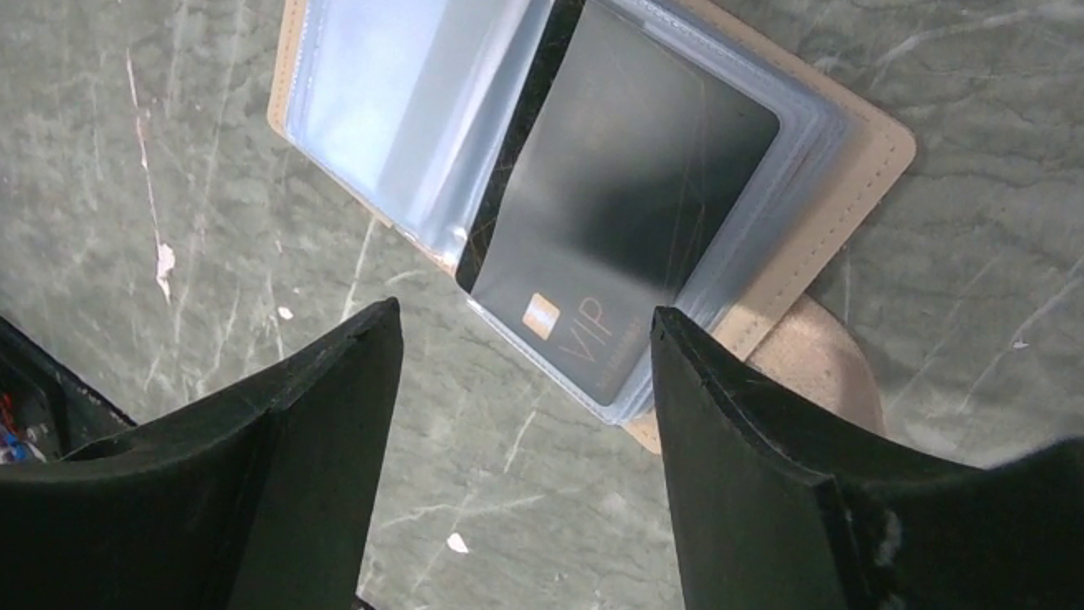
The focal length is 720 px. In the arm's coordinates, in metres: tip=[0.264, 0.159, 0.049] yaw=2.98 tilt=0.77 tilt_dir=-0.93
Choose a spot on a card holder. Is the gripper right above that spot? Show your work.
Card holder: pixel (382, 52)
Spot straight below the gripper: (583, 280)
Gap right in the picture ≈ -0.065 m
Gap up in the picture ≈ 0.047 m
Picture right, in the arm's axes = (cos(yaw), sin(yaw)) = (cos(2.98), sin(2.98)) = (-0.987, 0.161)
Picture up, in the arm's axes = (-sin(yaw), cos(yaw)) = (-0.161, -0.987)
Move = gap right · picture right + gap up · picture up = -0.065 · (-0.987, 0.161) + 0.047 · (-0.161, -0.987) = (0.057, -0.057) m
Target = tip + move = (0.264, 0.159) + (0.057, -0.057) = (0.321, 0.102) m
Distance to move = √(0.057² + (-0.057)²) = 0.081 m
Lined up (within 0.02 m)? 0.081 ≥ 0.02, so no
